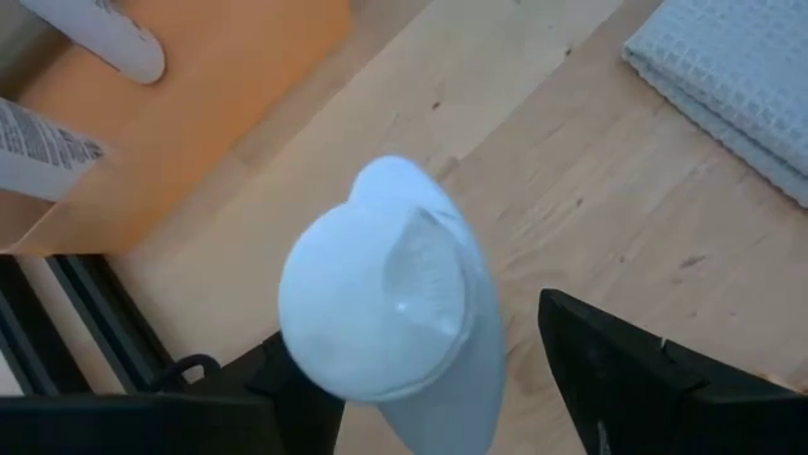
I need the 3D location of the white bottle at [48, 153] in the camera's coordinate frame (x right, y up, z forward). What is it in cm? (-20.1, 4.4, 22.7)
